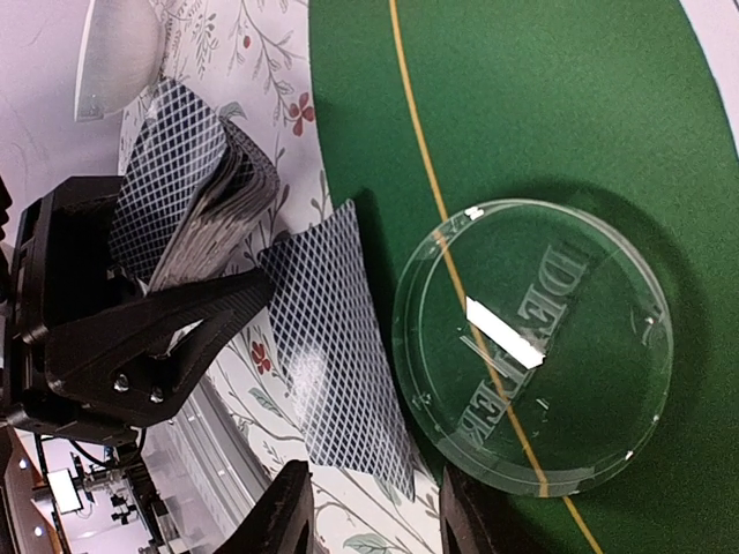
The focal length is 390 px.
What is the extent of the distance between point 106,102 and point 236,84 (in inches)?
5.96

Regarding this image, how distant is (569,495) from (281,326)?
0.108m

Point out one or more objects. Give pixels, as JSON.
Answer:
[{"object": "clear round dealer button", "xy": [531, 346]}]

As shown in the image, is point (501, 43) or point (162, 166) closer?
point (501, 43)

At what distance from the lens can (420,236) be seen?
93mm

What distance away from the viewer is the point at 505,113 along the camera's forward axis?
73mm

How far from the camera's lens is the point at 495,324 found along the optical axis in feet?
0.258

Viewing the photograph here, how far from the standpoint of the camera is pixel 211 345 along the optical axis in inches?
5.35

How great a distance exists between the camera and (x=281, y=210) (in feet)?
0.457

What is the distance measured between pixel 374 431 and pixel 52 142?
535 millimetres

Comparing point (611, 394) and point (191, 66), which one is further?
point (191, 66)

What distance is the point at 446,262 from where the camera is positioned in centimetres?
8.6

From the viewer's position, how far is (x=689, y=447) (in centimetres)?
5.1

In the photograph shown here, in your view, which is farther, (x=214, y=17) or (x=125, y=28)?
(x=125, y=28)

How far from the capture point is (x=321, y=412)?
0.429 ft

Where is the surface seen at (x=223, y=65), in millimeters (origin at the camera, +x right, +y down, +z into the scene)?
(-73, -103, 165)

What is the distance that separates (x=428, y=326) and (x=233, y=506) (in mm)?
243

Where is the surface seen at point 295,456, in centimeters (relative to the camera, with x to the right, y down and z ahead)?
(-3.4, 8.0, 15.8)
